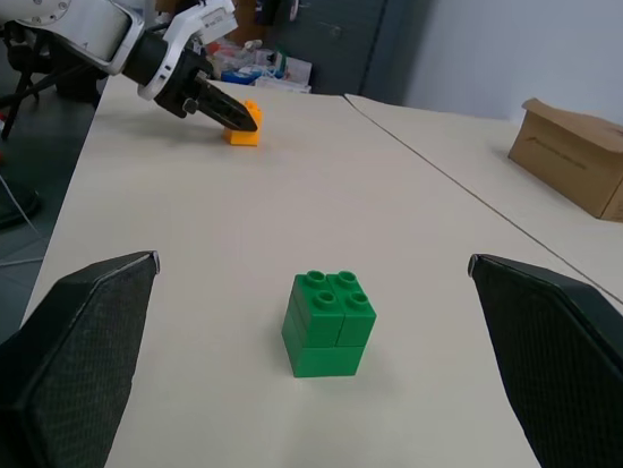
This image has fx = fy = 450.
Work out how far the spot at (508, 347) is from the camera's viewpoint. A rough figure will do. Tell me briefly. Along the camera's viewing axis, the spot at (508, 347) is 9 centimetres out.
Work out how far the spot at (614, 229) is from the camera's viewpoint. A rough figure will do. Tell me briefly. Along the camera's viewing axis, the spot at (614, 229) is 49 centimetres out.
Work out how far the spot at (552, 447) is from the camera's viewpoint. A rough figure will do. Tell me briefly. Along the camera's viewing axis, the spot at (552, 447) is 7 centimetres out.
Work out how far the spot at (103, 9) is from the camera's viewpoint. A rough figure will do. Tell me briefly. Along the camera's viewing axis, the spot at (103, 9) is 35 centimetres out.
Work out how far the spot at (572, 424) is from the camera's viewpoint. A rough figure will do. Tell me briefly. Along the camera's viewing axis, the spot at (572, 424) is 7 centimetres out.
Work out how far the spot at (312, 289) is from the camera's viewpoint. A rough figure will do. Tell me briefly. Along the camera's viewing axis, the spot at (312, 289) is 20 centimetres out.
